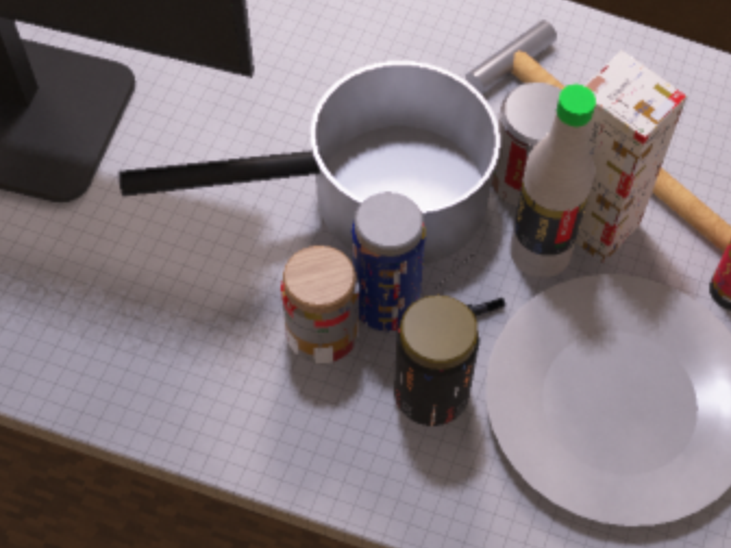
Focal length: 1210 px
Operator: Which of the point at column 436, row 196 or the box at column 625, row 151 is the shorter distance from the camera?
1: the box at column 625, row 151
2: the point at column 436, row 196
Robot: 1
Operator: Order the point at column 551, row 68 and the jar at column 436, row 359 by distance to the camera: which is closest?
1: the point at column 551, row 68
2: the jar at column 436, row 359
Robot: 2
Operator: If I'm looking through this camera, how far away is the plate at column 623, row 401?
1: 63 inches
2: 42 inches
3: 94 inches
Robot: 2
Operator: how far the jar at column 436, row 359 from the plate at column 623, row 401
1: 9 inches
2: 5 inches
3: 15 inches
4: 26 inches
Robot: 1
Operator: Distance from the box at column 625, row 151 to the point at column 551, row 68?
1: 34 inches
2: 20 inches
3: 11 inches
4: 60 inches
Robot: 3
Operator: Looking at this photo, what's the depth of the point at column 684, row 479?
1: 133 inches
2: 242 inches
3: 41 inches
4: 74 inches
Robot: 3
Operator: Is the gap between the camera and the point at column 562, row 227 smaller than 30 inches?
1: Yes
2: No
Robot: 2
